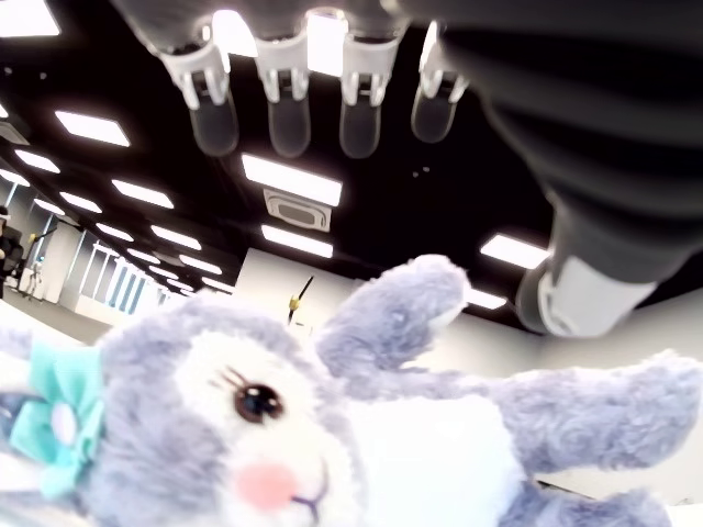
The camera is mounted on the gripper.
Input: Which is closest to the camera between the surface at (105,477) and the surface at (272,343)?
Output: The surface at (105,477)
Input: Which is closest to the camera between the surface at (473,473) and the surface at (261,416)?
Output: The surface at (261,416)
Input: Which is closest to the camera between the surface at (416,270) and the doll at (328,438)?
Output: The doll at (328,438)
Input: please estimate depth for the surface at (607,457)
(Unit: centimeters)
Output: 15.4 centimeters
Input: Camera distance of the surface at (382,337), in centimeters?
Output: 19.7 centimeters
